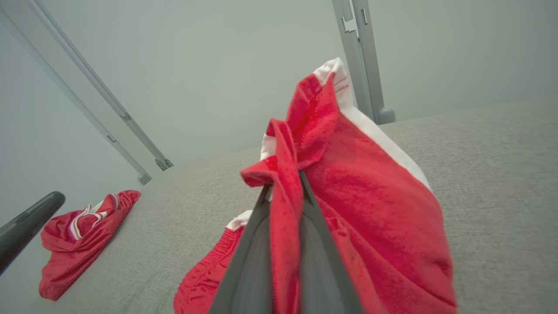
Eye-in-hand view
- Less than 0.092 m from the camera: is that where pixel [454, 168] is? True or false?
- false
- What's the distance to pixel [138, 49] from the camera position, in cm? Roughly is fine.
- Seen from the camera, pixel [138, 49] lies at a depth of 73 cm.
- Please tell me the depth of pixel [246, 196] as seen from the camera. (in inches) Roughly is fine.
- From where the picture was taken, pixel [246, 196] is about 12 in away.
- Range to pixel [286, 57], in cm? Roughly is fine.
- The range from the camera to pixel [286, 57] is 59 cm.
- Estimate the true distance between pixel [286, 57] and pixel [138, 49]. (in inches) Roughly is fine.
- Measured point to point, pixel [286, 57] and pixel [138, 49] are 21 in apart.
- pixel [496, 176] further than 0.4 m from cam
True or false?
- false
